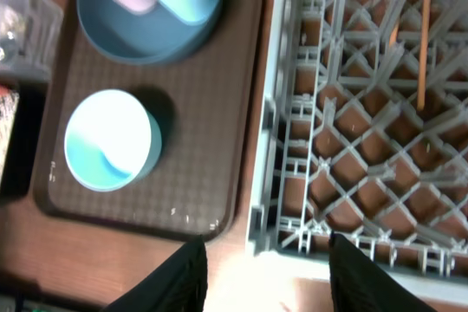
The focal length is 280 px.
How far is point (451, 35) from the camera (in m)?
0.301
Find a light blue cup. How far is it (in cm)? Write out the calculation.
Location: (113, 139)
Edges: (67, 161), (153, 118)
Size in the image = √((153 - 67)² + (161 - 118)²) = 96 px
Real size ≈ 12.2 cm
Distance from the camera = focal length · real size / size in the image = 280 · 12.2 / 96 = 35.6 cm
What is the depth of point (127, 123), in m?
0.370
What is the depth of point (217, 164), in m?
0.353
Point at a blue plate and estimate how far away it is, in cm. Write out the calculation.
Location: (149, 38)
Edges: (84, 32), (209, 33)
Size in the image = √((209 - 84)² + (33 - 32)²) = 125 px
Real size ≈ 16.5 cm
Distance from the camera = focal length · real size / size in the image = 280 · 16.5 / 125 = 37.0 cm
